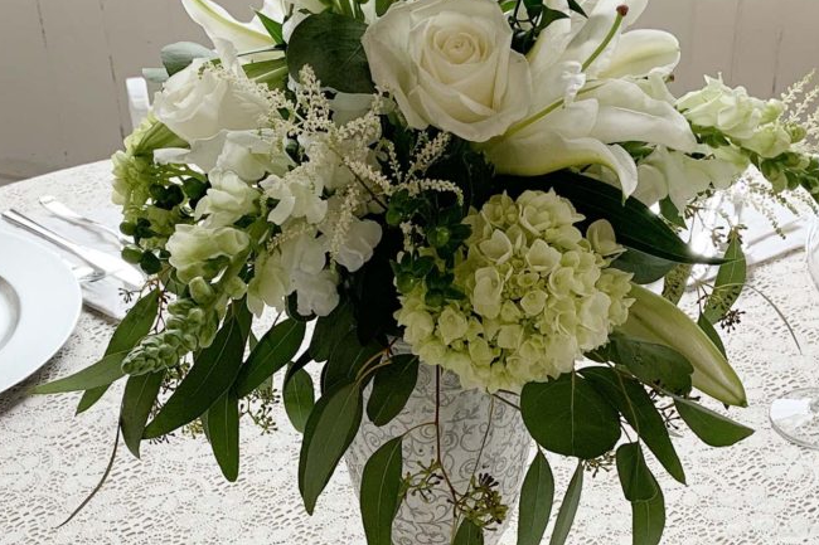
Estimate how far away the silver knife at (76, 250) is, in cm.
126.0
